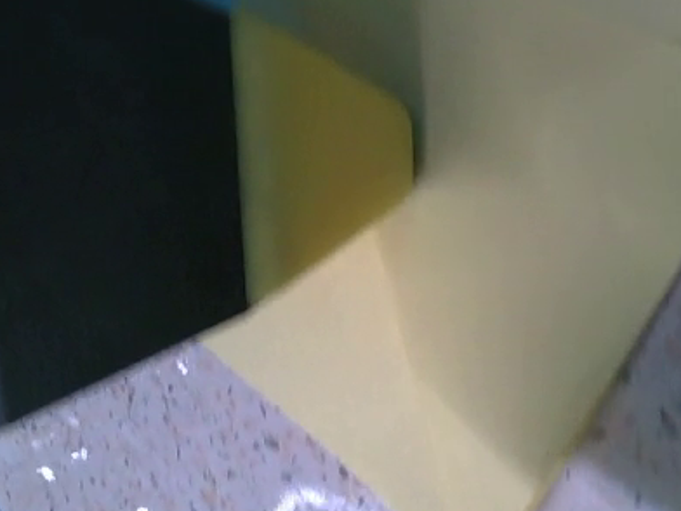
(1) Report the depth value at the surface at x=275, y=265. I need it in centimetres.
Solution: That's 8.6cm.
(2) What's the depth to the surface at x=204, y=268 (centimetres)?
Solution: Approximately 8.4cm.
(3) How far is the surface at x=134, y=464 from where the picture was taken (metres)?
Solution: 0.189m, roughly.
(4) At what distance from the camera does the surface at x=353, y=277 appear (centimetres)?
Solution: I'd estimate 12.7cm.
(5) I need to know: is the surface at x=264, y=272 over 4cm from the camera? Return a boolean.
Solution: True
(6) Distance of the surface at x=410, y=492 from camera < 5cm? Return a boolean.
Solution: False
